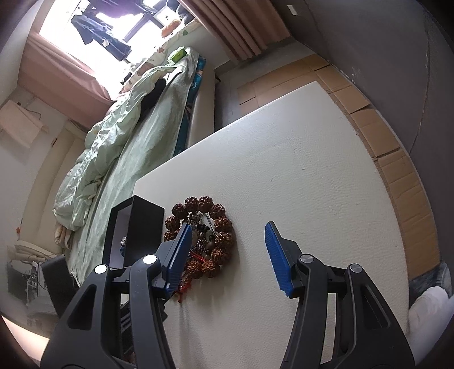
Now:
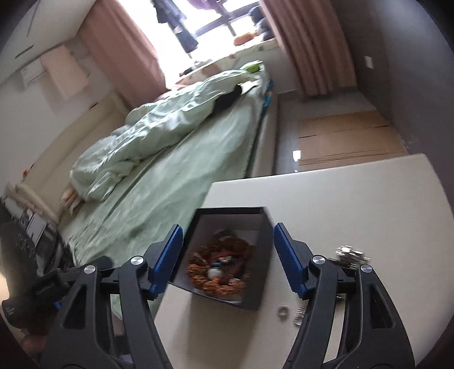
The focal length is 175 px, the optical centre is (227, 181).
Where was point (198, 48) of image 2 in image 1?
[132, 51]
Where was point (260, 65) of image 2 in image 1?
[185, 50]
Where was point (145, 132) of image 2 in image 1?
[96, 152]
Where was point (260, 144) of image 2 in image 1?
[192, 126]
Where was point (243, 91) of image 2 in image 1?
[167, 83]
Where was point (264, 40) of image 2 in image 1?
[186, 24]
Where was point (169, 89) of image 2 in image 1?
[115, 101]
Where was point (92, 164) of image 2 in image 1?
[68, 196]
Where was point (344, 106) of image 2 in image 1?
[281, 60]
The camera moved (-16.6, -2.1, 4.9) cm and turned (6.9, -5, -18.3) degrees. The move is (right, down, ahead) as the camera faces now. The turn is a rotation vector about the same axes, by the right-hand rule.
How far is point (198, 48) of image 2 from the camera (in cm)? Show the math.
Same point in image 1: (132, 51)
Lens distortion: too large to triangulate
Estimated depth ≈ 207.5 cm
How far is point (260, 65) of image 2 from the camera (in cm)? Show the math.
Same point in image 1: (185, 50)
Lens distortion: too large to triangulate
Estimated depth ≈ 109.7 cm
